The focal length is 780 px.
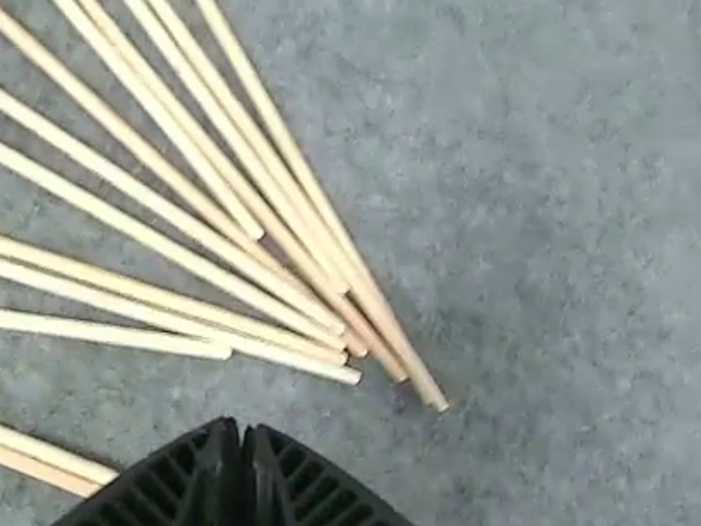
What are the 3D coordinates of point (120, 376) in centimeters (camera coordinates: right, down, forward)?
(-8.3, 4.1, 27.5)

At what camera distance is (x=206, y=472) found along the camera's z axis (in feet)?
0.383

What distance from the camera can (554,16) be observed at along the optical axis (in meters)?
0.371

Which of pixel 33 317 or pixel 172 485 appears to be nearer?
pixel 172 485

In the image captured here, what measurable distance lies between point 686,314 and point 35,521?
29.9 cm

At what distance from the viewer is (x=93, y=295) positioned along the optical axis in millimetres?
274

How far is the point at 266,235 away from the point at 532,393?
0.446ft

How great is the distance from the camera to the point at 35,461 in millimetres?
259

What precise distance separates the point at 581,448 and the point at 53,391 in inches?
8.88

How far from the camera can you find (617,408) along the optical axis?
0.360 m

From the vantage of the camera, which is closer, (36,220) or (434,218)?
(36,220)

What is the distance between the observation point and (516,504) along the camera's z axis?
13.16 inches

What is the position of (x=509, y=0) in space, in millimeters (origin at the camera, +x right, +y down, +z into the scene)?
(69, -115, 362)

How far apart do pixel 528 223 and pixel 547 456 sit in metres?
0.102

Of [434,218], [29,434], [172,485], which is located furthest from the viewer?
[434,218]

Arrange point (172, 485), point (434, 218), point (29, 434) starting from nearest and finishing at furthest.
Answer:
point (172, 485)
point (29, 434)
point (434, 218)

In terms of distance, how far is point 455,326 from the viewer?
333 mm

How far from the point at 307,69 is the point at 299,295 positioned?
92 mm

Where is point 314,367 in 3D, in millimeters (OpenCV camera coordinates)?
(-14, 41, 304)

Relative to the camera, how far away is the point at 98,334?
10.74 inches

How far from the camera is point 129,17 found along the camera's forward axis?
0.293 m

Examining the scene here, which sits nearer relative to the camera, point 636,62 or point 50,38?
point 50,38

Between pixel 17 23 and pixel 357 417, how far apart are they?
0.638 feet
